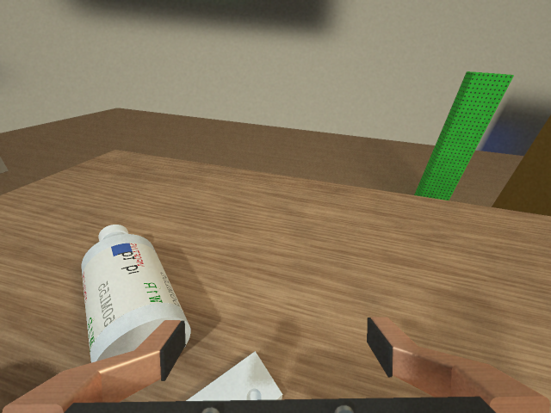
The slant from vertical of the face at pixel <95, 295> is 50 degrees.
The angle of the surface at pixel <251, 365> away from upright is 90 degrees.
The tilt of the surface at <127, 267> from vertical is 80 degrees.
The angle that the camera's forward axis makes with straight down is 58 degrees.
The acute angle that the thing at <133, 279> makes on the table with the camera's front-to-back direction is 39 degrees.
